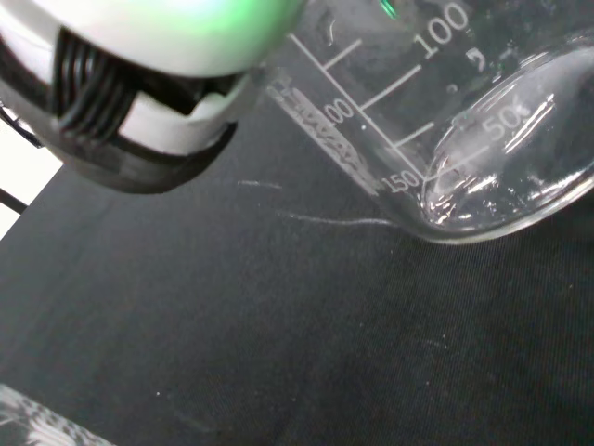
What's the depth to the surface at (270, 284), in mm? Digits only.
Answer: 207
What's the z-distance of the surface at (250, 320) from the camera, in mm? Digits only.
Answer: 200
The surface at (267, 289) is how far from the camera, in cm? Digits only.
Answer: 21
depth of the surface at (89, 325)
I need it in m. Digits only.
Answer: 0.29
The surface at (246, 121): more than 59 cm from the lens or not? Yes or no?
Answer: no
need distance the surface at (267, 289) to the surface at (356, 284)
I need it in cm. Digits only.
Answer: 4
